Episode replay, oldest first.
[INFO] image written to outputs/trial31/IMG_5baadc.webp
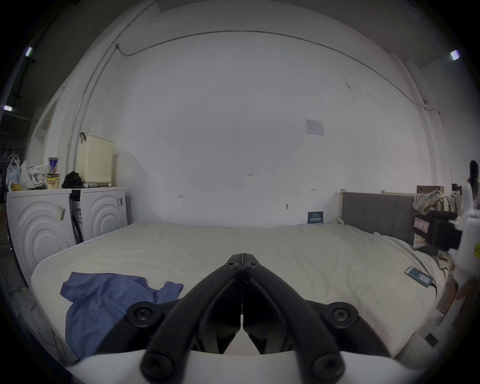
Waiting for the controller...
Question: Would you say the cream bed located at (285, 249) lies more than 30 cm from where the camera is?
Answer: yes

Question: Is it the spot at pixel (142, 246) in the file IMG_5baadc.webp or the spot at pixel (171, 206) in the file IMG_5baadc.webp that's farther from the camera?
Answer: spot at pixel (171, 206) in the file IMG_5baadc.webp

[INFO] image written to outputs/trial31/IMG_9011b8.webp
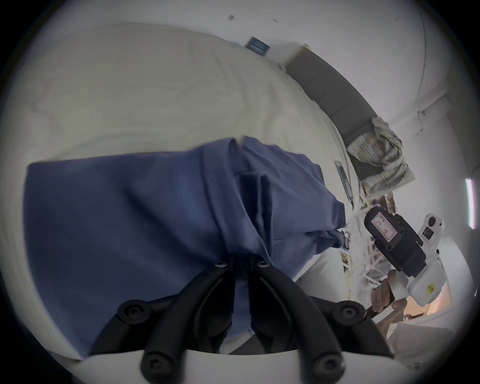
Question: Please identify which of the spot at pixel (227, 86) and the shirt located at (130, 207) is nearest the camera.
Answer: shirt located at (130, 207)

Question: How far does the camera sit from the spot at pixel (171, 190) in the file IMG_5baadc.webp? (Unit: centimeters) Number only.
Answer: 125

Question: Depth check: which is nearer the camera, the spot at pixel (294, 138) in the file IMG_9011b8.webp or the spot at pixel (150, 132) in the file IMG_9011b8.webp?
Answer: spot at pixel (150, 132) in the file IMG_9011b8.webp

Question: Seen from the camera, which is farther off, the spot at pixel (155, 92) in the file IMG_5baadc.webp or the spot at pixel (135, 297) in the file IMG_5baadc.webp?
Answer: spot at pixel (155, 92) in the file IMG_5baadc.webp

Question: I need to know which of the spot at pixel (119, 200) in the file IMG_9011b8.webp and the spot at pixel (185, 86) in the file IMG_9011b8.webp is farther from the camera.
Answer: spot at pixel (185, 86) in the file IMG_9011b8.webp

